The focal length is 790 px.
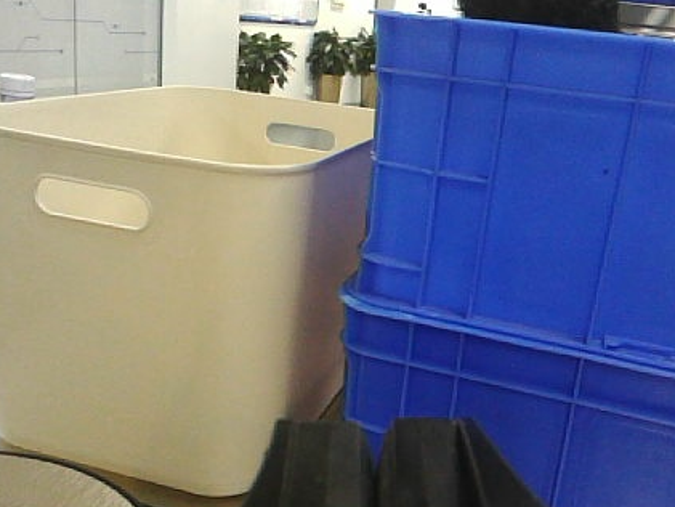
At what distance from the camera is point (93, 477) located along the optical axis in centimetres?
42.6

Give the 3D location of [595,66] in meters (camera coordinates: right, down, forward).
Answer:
(0.127, -0.092, 0.388)

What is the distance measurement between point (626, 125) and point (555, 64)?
46 mm

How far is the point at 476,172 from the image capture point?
16.69 inches

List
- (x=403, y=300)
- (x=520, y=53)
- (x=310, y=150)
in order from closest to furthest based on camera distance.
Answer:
(x=520, y=53) < (x=403, y=300) < (x=310, y=150)

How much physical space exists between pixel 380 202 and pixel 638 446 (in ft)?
0.634

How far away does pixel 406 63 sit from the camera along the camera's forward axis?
1.385 feet

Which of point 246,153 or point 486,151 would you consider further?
point 246,153

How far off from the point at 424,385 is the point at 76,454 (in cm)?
26.0

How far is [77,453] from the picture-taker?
21.96 inches

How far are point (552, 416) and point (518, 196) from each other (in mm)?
124

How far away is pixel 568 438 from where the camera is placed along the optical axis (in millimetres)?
432

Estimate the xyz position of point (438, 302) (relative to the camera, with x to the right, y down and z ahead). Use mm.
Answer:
(57, 28, 448)

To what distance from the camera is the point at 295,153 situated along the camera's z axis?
0.806 m

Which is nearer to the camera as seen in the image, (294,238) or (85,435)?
(294,238)

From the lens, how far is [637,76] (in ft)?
1.254

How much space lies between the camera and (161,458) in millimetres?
534

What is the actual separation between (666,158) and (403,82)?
0.140 meters

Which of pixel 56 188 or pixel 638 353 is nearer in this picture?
pixel 638 353

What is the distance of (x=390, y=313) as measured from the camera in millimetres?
448

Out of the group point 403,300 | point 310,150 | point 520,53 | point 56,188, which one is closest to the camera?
point 520,53

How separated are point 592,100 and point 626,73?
2.0 cm

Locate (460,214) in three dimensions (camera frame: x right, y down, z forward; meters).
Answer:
(0.068, -0.022, 0.433)
